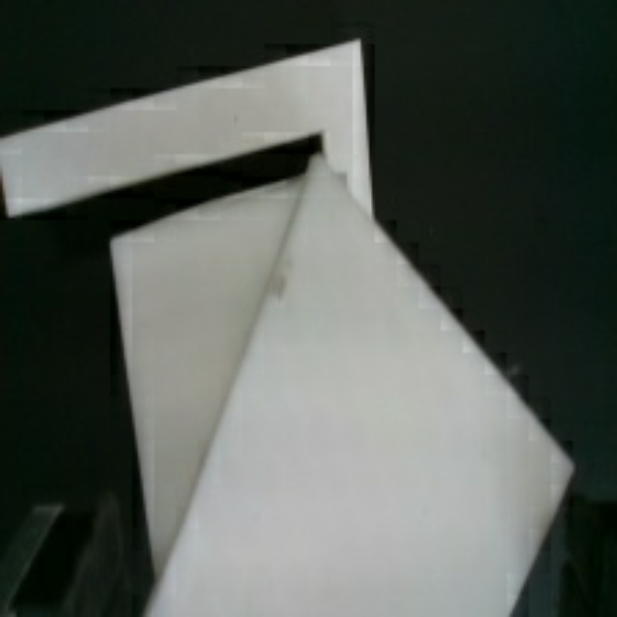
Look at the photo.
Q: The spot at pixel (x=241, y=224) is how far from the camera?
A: 10.4 cm
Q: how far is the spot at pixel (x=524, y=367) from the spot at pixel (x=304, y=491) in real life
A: 21.1 cm
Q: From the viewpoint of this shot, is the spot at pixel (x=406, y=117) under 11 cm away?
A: nope
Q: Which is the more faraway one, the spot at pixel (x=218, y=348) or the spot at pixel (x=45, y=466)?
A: the spot at pixel (x=45, y=466)
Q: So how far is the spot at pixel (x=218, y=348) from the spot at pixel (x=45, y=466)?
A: 19.5 cm
